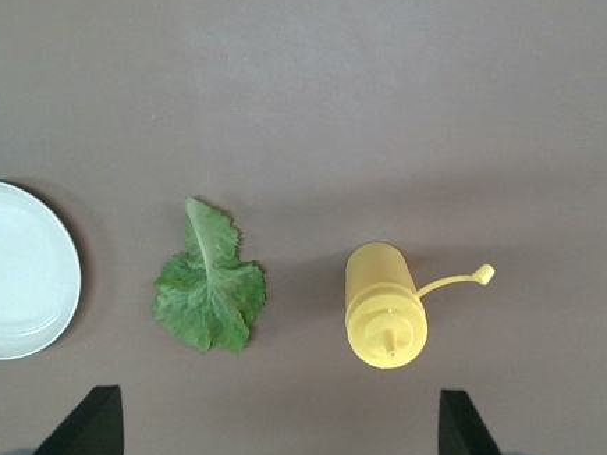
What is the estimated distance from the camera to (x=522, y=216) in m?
0.547

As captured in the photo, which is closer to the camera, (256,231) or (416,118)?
(416,118)

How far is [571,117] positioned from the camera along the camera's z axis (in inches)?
20.57

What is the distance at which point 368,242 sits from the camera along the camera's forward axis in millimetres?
567

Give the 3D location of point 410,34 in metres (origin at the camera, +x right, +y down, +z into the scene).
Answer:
(0.105, -0.191, 0.519)

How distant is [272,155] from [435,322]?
0.816ft

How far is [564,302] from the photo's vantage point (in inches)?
22.16

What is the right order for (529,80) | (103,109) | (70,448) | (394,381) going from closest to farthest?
(70,448) → (529,80) → (103,109) → (394,381)

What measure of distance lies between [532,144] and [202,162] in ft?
1.108

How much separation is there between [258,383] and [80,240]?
251mm

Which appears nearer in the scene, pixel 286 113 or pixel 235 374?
pixel 286 113

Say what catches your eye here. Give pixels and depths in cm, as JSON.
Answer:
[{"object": "lettuce leaf", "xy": [209, 285], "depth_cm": 57.3}]

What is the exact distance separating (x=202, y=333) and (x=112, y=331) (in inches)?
4.24

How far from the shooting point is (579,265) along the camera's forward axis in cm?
55.3

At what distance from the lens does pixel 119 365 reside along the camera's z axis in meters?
0.621

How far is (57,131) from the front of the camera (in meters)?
0.569

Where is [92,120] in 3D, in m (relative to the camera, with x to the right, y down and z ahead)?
(-0.220, -0.112, 0.564)

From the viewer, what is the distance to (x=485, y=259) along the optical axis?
0.560m
